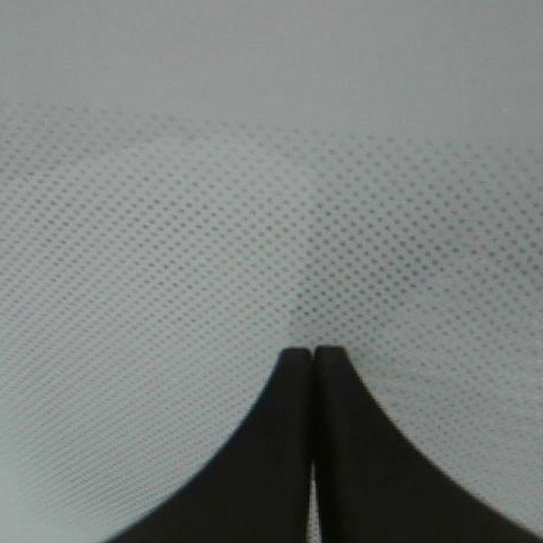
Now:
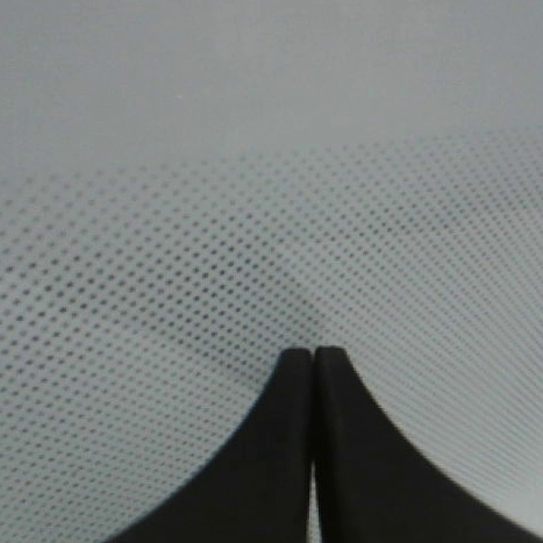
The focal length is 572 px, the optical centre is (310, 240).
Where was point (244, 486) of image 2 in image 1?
on the gripper
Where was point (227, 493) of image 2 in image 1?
on the gripper
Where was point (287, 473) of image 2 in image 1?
on the gripper
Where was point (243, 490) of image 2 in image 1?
on the gripper
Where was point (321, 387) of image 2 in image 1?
on the gripper
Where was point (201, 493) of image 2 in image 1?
on the gripper
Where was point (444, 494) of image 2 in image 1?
on the gripper
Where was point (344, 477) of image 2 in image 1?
on the gripper
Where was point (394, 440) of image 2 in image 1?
on the gripper
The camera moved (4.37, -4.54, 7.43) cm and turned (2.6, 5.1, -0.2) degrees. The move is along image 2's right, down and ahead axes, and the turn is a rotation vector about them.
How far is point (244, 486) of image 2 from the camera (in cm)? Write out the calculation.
In image 1: it moves with the camera, so can't triangulate
Depth by eye ≈ 7.0 cm
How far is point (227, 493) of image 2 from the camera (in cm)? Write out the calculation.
In image 1: it moves with the camera, so can't triangulate
Depth by eye ≈ 6.9 cm
